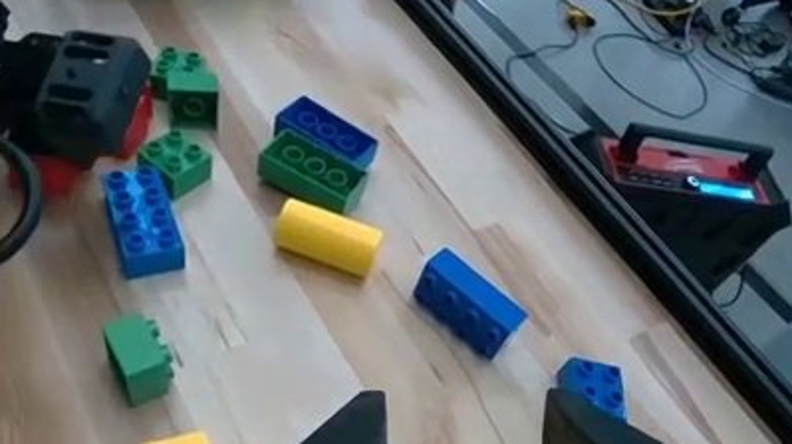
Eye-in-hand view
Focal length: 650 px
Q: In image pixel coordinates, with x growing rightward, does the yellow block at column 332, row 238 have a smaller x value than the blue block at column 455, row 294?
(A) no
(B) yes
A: (B)
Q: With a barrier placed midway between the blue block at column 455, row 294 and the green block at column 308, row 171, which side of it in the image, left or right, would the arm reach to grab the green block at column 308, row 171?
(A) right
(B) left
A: (B)
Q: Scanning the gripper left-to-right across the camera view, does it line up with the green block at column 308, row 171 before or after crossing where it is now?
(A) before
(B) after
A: (A)
